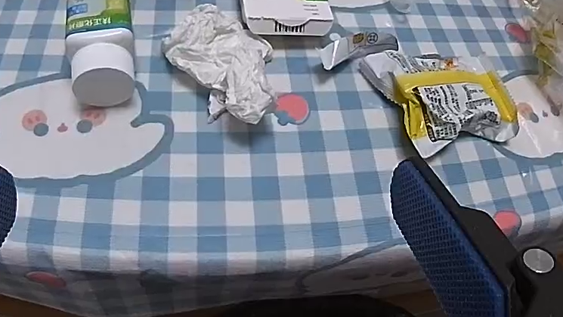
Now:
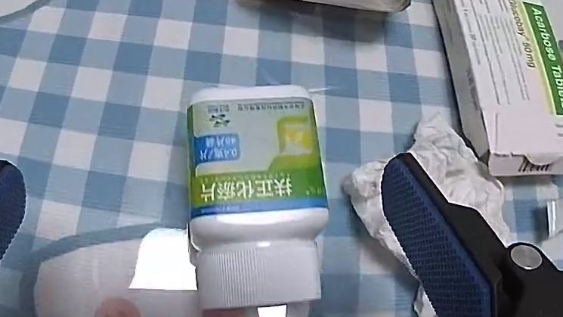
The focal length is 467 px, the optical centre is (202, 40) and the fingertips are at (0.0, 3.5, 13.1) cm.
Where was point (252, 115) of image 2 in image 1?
out of view
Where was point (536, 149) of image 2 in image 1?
[284, 16]
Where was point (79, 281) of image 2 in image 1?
[15, 104]
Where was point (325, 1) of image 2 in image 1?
out of view
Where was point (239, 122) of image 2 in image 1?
out of view
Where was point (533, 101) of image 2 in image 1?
out of view
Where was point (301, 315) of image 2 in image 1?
[136, 111]
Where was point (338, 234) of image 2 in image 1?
[159, 72]
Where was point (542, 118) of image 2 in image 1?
[291, 1]
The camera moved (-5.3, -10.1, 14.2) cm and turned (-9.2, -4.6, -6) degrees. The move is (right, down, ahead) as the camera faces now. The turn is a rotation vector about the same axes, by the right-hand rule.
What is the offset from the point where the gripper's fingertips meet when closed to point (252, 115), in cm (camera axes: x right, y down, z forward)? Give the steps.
Same point in image 1: out of view, so can't triangulate
Depth by eye: about 13.8 cm
Right of the camera = (x - centre x) * depth / focal length = (252 - 202) * 13.8 / 467 = 1.5 cm
Down from the camera = (y - centre y) * depth / focal length = (115 - 40) * 13.8 / 467 = 2.2 cm
Offset = (right, down, depth) - fingertips = (1.5, 2.2, 13.8) - (0.0, 3.5, 13.1) = (1.5, -1.3, 0.7) cm
Between the fingers? maybe
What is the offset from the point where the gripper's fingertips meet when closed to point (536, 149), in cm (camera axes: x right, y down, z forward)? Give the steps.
Same point in image 1: (284, 16)
Lens distortion: too large to triangulate
Depth by eye: about 14.9 cm
Right of the camera: about 13.5 cm
Down from the camera: about 4.4 cm
Offset = (right, down, depth) - fingertips = (13.5, 4.4, 14.9) - (0.0, 3.5, 13.1) = (13.5, 0.9, 1.8) cm
Between the fingers? no
